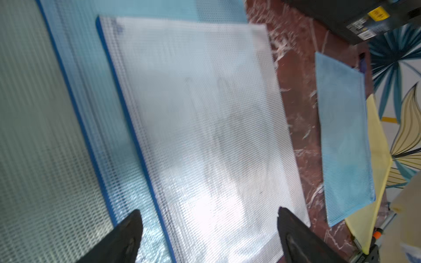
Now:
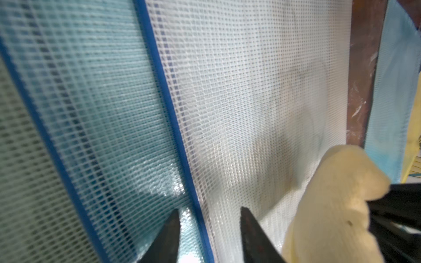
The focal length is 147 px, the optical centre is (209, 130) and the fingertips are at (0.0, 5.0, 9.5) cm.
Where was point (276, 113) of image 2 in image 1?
[221, 146]
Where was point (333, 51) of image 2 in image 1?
[266, 98]
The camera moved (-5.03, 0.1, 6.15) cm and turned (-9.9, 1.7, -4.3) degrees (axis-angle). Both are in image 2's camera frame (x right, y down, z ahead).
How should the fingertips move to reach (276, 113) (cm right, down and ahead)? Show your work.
Match in image 1: (221, 146)
Lens distortion: small
With the camera's turn undone = (221, 146) rotated by (9.9, -1.7, 4.3) degrees = (216, 121)
Disparity in x = 216 - 276 = -60 px
Pixels from centre = 216 - 209 = 7 px
Depth = (focal length * move right - pixels from centre * move ahead) / disparity = (147 * (-5.03) - 7 * 6.15) / (-60) = (-739.41 - 43.05) / (-60) = -782.46 / (-60) = 13.0 cm
Right of the camera = (x - centre x) * depth / focal length = (276 - 209) * 13.0 / 147 = 5.9 cm
Down from the camera = (y - centre y) * depth / focal length = (113 - 130) * 13.0 / 147 = -1.5 cm
From the fingertips = (right, down, depth) - fingertips = (5.9, -1.5, 13.0) - (0.0, 5.0, 9.5) = (5.9, -6.5, 3.5) cm
If I closed now, would that point be between the fingertips? no
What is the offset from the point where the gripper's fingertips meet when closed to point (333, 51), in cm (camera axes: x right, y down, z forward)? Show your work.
Match in image 1: (266, 98)
Lens distortion: small
With the camera's turn undone = (266, 98) rotated by (9.9, -1.7, 4.3) degrees = (267, 75)
Disparity in x = 267 - 333 = -66 px
Pixels from centre = 267 - 209 = 58 px
Depth = (focal length * move right - pixels from centre * move ahead) / disparity = (147 * (-5.03) - 58 * 6.15) / (-66) = (-739.41 - 356.7) / (-66) = -1096.11 / (-66) = 16.6 cm
Right of the camera ~ 13.9 cm
Down from the camera ~ -8.4 cm
From the fingertips = (right, down, depth) - fingertips = (13.9, -8.4, 16.6) - (0.0, 5.0, 9.5) = (13.9, -13.4, 7.1) cm
If I closed now, would that point be between the fingertips? no
